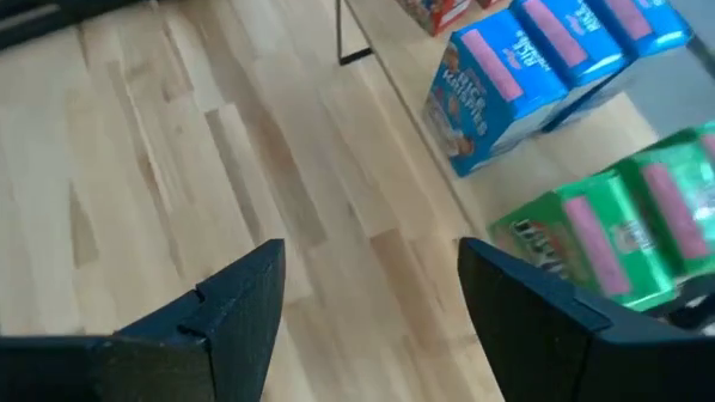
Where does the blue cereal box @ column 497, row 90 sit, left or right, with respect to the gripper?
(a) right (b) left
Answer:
(a)
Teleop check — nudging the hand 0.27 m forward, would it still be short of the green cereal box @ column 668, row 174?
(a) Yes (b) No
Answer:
(b)
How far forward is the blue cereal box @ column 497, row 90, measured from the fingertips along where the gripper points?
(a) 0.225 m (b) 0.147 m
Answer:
(b)
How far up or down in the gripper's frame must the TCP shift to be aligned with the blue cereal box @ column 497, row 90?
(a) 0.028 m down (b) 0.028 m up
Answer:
(b)
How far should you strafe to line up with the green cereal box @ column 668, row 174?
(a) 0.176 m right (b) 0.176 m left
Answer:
(a)
